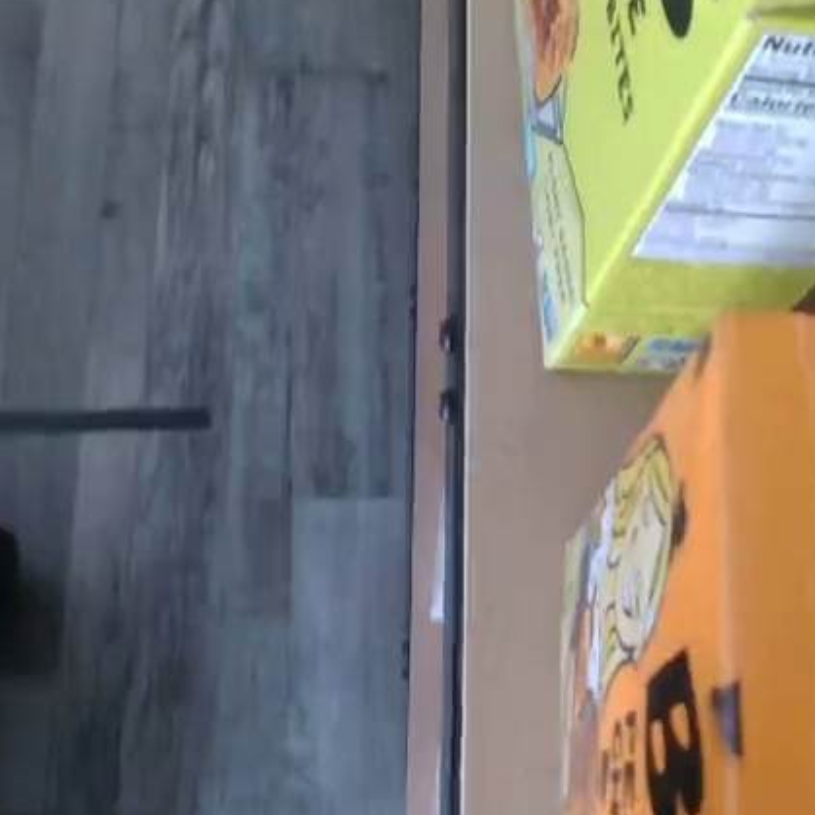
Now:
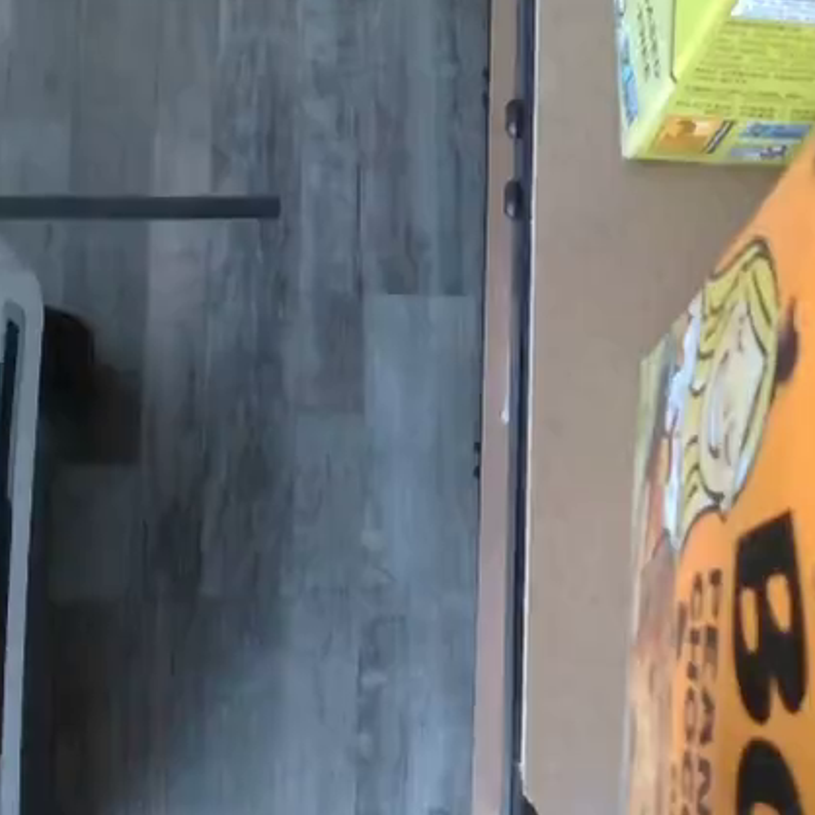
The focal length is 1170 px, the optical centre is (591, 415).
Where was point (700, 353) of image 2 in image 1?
[615, 532]
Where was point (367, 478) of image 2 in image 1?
[292, 684]
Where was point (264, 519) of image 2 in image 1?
[185, 731]
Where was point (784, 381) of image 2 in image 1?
[678, 545]
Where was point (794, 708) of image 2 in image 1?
[695, 813]
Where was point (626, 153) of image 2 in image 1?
[547, 364]
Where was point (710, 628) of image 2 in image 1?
[628, 764]
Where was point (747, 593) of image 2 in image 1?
[656, 725]
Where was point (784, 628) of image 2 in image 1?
[685, 747]
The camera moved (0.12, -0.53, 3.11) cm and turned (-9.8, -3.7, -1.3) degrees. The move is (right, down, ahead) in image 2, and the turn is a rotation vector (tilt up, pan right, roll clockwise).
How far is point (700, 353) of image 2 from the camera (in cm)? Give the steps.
In image 1: (615, 532)
Lens distortion: small
With the camera's turn undone = (615, 532) rotated by (9.8, 3.7, 1.3) degrees = (690, 333)
Parallax in y = 333 - 353 = -20 px
Pixels from centre = 333 - 415 = -82 px
Depth = (focal length · move down - pixels from centre · move ahead) / parallax = (1170 · (-0.53) - (-82) · 3.11) / (-20) = (-620.1 - (-255.02)) / (-20) = -365.08 / (-20) = 18.3 cm
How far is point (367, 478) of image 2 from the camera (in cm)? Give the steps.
In image 1: (292, 684)
Lens distortion: small
With the camera's turn undone = (292, 684) rotated by (9.8, 3.7, 1.3) degrees = (374, 471)
Parallax in x = 374 - 367 = 7 px, too small to triangulate
Depth by eye ≈ 95.4 cm
